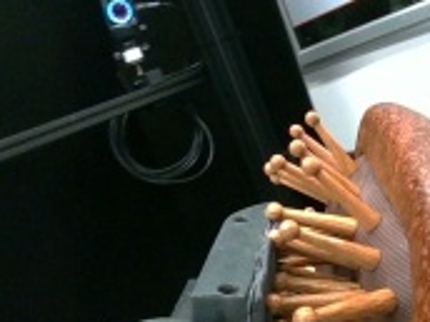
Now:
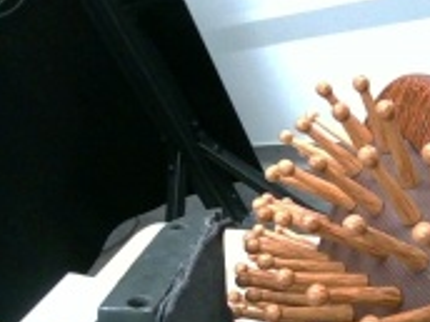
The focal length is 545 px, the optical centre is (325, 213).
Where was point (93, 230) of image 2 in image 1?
out of view
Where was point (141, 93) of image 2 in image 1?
hidden
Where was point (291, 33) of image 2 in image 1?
hidden
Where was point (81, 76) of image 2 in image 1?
hidden
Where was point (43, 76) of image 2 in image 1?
[208, 228]
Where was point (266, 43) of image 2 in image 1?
hidden
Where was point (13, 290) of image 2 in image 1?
out of view
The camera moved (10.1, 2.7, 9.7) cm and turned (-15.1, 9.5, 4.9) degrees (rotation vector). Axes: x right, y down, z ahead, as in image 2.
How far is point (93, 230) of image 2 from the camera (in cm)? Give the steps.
In image 1: out of view, so can't triangulate
Depth by eye ~ 150.1 cm
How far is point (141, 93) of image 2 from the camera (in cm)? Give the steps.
In image 1: hidden, so can't triangulate
Depth by eye ~ 139.7 cm
